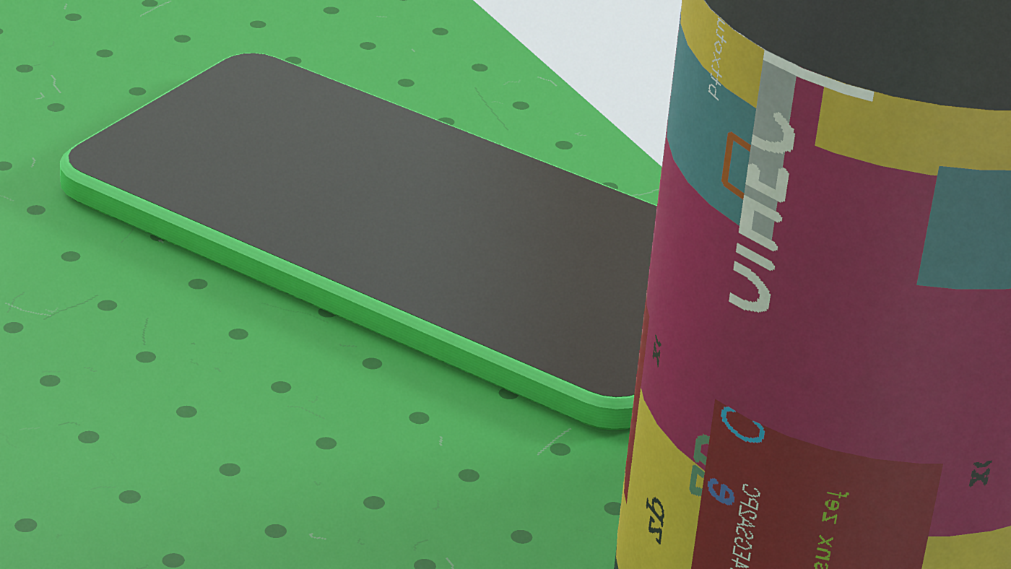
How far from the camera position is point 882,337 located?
36.3 centimetres

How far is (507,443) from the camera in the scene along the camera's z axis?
1.717 feet

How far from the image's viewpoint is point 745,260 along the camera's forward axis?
1.211 feet

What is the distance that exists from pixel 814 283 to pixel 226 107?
27.8 centimetres

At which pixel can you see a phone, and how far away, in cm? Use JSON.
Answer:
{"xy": [390, 226], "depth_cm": 57.5}

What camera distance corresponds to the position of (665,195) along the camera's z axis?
1.274 ft

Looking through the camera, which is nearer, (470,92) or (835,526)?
(835,526)

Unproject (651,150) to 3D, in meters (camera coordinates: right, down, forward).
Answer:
(0.036, -0.033, 0.629)

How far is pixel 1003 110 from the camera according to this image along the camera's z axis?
0.34m

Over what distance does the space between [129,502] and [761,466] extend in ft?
0.53

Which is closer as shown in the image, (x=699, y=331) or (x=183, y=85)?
(x=699, y=331)

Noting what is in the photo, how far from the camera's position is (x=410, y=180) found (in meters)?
0.59

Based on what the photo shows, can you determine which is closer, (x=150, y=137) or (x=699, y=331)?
(x=699, y=331)

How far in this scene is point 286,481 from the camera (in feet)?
1.67

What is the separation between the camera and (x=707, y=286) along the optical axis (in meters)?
0.38

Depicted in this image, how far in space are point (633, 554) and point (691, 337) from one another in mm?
50

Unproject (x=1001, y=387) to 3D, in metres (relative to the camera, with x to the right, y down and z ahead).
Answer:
(0.071, 0.015, 0.368)

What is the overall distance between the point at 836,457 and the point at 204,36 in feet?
1.06
